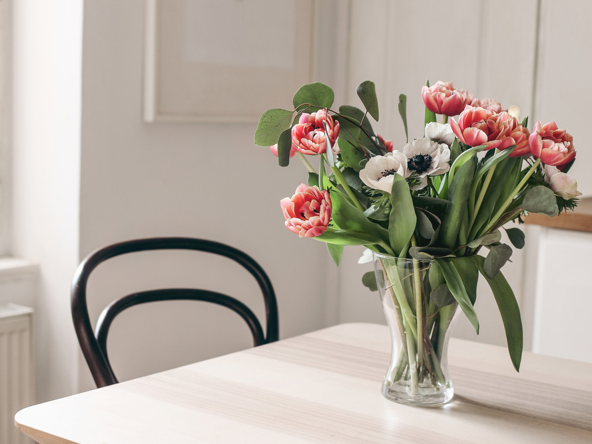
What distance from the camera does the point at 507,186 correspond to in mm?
836

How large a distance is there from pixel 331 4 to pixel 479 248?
1872 millimetres

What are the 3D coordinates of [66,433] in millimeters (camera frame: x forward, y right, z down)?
(775, -268, 247)

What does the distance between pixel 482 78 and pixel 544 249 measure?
82cm

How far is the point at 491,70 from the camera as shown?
2269 millimetres

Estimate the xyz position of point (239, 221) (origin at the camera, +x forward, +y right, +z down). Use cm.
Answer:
(221, -19, 0)

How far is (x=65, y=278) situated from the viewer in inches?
70.2

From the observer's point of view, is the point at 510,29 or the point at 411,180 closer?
the point at 411,180

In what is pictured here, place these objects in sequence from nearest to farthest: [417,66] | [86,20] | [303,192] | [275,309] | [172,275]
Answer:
[303,192] < [275,309] < [86,20] < [172,275] < [417,66]

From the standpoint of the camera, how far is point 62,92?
5.77 feet

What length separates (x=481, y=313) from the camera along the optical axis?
235cm

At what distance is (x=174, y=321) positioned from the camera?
202 cm

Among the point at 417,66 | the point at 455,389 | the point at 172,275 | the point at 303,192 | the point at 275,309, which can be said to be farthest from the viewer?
the point at 417,66

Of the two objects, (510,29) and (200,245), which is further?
(510,29)

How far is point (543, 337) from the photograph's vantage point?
5.56ft

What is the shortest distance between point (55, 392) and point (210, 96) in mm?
963

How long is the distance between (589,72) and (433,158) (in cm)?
157

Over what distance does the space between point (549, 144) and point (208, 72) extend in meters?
1.39

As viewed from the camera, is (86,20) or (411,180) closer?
(411,180)

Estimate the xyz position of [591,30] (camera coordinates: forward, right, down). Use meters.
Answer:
(2.08, 0.93, -0.60)

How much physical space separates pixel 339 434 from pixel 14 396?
119cm

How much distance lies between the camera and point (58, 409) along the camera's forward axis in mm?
845

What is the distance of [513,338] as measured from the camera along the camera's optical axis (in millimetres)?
795
